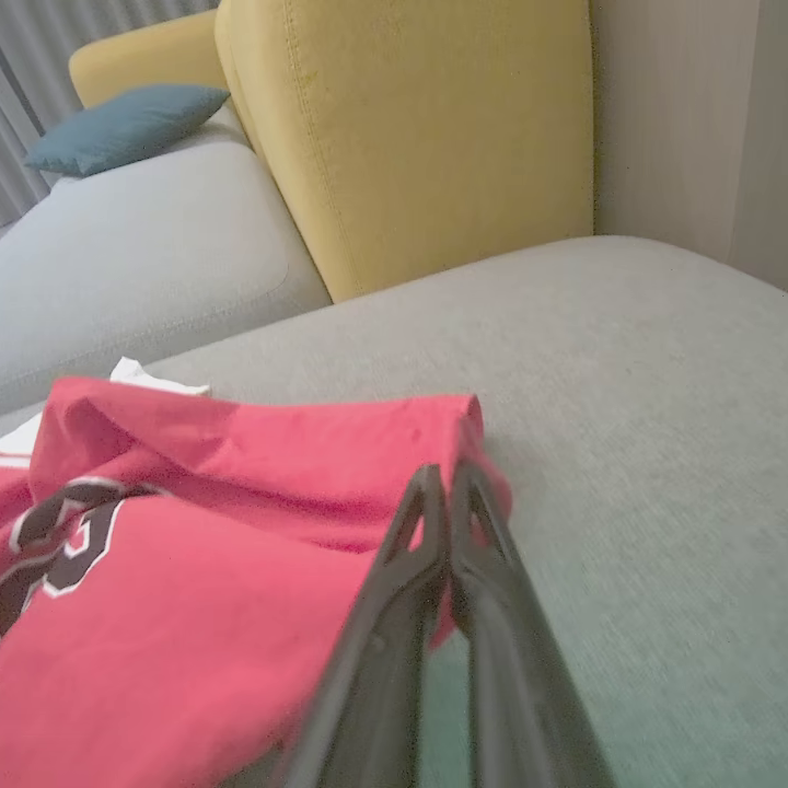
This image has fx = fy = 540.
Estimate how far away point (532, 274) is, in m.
0.428
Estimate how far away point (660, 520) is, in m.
0.220
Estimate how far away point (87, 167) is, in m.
1.342
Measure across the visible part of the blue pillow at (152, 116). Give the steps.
True size ~ 57.5 cm
Endpoints: (36, 168), (219, 88)
Size in the image = sqrt((219 - 36)**2 + (168 - 88)**2) = 200 px
